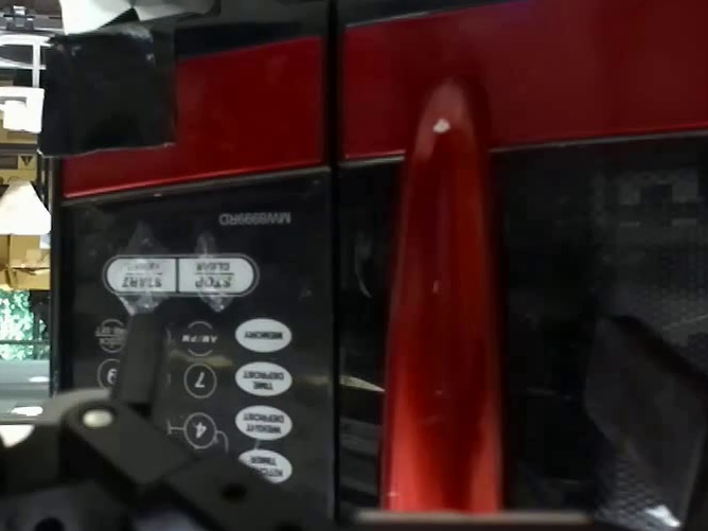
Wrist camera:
Now determine: the surface at 352,117 or the slick-looking arched red handle at 444,308, which is farther from the camera?
(a) the surface at 352,117 (b) the slick-looking arched red handle at 444,308
(a)
Give me the depth of the surface at 264,342.
(a) 222 millimeters (b) 74 millimeters (c) 154 millimeters (d) 107 millimeters
(a)
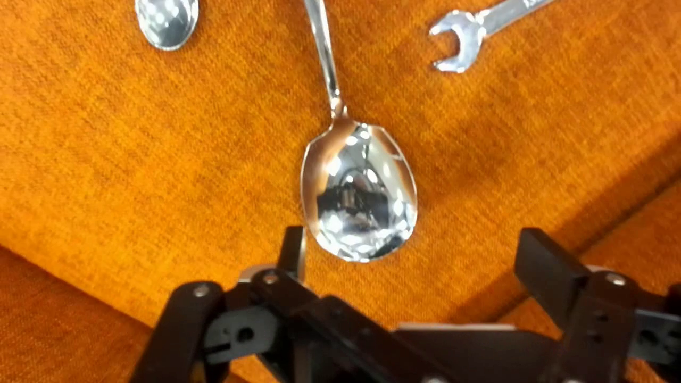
Give me the depth of the serving spoon at 359,192.
(a) 100 millimeters (b) 201 millimeters
(b)
